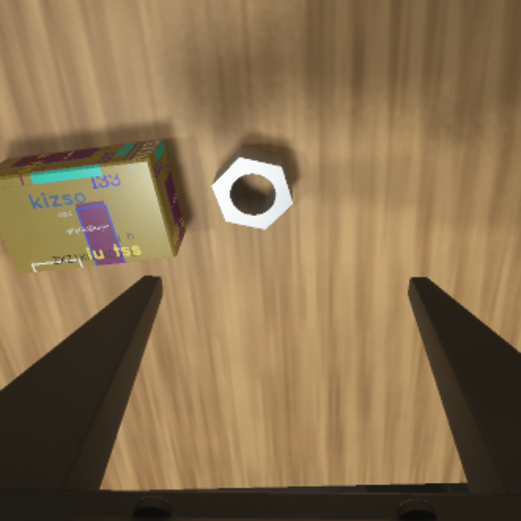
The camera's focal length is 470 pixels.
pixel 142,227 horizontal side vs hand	Left.
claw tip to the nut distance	0.056 m.
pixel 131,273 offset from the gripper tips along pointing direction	0.060 m.
